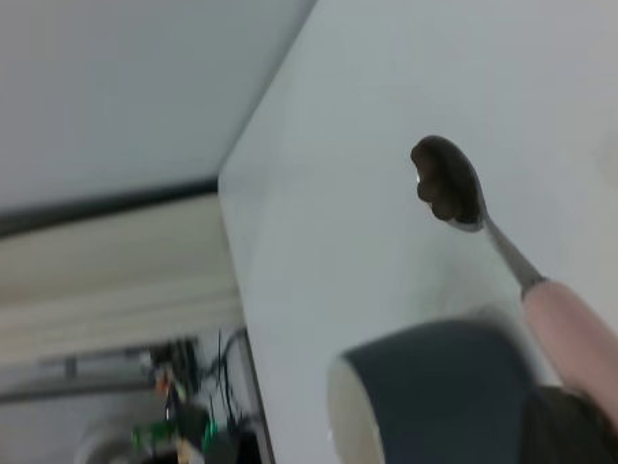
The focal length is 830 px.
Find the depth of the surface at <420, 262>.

51.1 cm

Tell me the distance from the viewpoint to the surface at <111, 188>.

95.7 cm

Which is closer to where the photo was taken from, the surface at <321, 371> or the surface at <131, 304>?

The surface at <321, 371>

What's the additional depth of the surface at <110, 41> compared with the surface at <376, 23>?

9.2 cm

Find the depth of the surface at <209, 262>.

101.8 cm

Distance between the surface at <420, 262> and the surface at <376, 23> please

14.8 cm

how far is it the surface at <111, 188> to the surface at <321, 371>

36.3 cm

